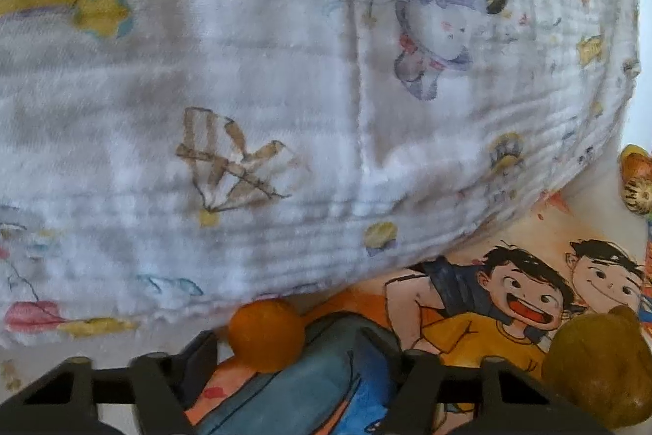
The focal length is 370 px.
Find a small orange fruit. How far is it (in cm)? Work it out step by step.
Pixel: (264, 331)
Opposite edges: (234, 352), (301, 317)
Size in the image = √((301 - 234)² + (352 - 317)²) = 76 px
Actual size ≈ 3.2 cm
Depth = focal length · actual size / size in the image = 370 · 3.2 / 76 = 15.6 cm
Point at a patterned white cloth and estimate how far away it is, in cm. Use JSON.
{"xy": [144, 116], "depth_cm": 8.1}
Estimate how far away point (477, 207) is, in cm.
15.4
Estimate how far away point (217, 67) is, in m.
0.082
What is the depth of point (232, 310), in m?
0.141
